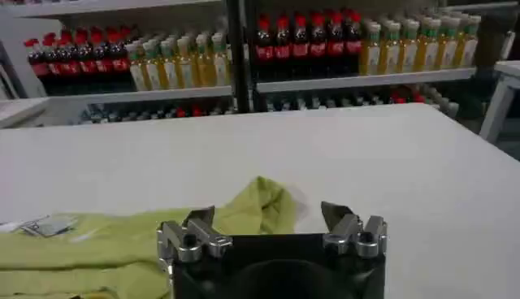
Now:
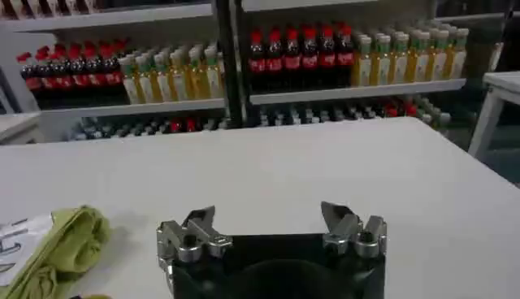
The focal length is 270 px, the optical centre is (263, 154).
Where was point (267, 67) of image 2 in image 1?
[275, 55]
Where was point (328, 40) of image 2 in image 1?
[336, 27]
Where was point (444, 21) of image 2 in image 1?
[455, 9]
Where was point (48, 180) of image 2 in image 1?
[60, 162]
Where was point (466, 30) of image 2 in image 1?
[478, 17]
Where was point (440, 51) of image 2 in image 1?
[451, 39]
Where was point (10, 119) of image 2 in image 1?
[19, 104]
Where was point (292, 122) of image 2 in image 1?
[298, 110]
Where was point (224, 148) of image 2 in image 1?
[233, 133]
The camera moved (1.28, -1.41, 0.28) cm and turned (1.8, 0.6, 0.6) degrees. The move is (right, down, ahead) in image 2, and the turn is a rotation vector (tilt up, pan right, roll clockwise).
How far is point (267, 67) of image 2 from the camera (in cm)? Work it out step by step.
Match in image 1: (275, 55)
Lens distortion: small
Without the rotation = (275, 55) rotated by (-1.8, -0.6, -0.6) degrees = (271, 64)
Disparity in x = 271 − 267 = 4 px, too small to triangulate
Depth by eye ≈ 110.8 cm
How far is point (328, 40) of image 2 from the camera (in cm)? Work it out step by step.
Match in image 1: (336, 27)
Lens distortion: small
Without the rotation = (336, 27) rotated by (-1.8, -0.6, -0.6) degrees = (331, 37)
Disparity in x = 331 − 328 = 3 px, too small to triangulate
Depth by eye ≈ 105.8 cm
